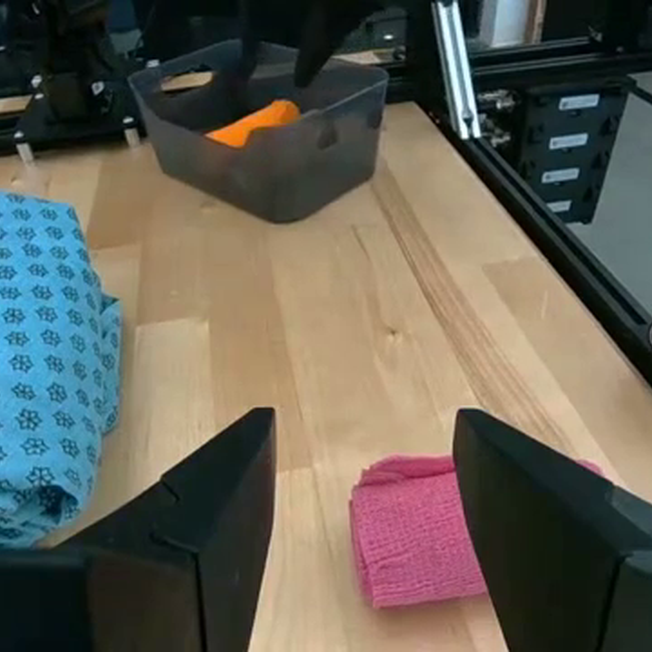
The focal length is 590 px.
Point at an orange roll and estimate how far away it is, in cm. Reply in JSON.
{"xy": [278, 115], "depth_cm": 54.5}
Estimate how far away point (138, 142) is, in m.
0.752
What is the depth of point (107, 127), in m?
0.703
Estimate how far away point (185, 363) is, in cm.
41.7
